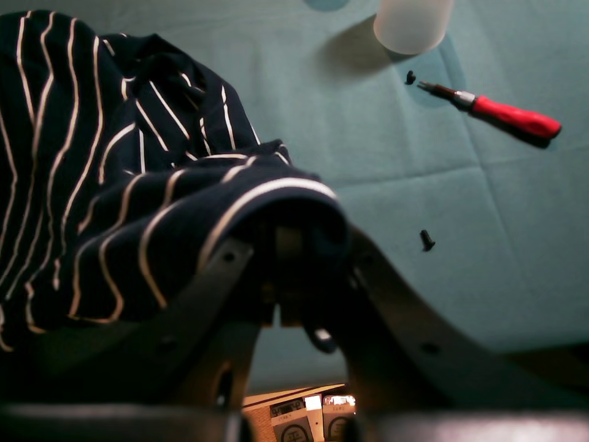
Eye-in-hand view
Input: Compute the depth of the red-handled screwdriver in camera coordinates. Measure in inches. Answer in JSON.
Output: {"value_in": 13.1}
